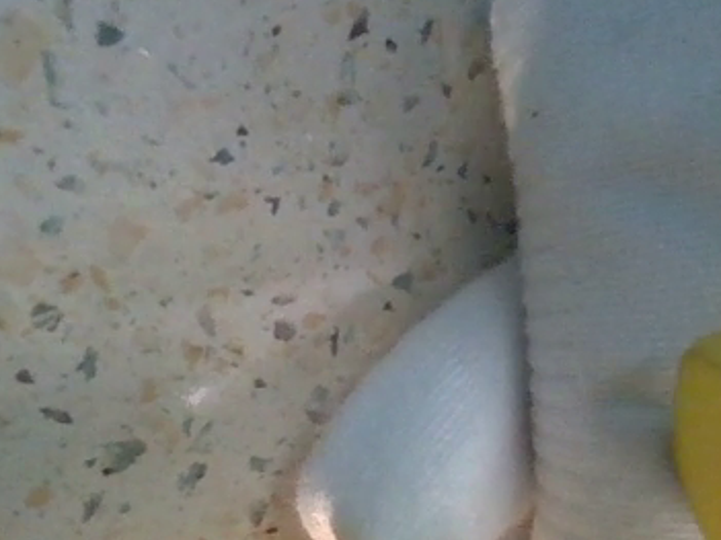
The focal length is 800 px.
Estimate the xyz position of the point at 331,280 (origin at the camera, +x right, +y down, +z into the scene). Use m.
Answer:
(-0.003, 0.001, 0.087)

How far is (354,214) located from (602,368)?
0.031 metres

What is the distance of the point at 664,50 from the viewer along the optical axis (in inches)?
3.02

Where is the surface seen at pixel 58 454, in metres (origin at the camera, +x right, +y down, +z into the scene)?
(-0.027, 0.017, 0.072)

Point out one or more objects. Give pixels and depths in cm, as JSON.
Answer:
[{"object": "white sock", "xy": [695, 255], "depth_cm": 7.5}]

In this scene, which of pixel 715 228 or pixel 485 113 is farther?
pixel 485 113

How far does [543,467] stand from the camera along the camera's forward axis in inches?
3.29

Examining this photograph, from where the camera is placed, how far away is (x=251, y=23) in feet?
0.253

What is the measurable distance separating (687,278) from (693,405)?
13 millimetres

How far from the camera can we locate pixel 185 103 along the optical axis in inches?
2.92

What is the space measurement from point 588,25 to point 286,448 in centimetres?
5.4

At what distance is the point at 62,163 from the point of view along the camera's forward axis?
6.8cm

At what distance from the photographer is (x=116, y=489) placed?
7.5 centimetres

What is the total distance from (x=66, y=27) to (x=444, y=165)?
0.143ft

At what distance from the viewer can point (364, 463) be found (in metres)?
0.078

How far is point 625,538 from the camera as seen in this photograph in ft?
0.254

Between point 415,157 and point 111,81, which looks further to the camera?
point 415,157
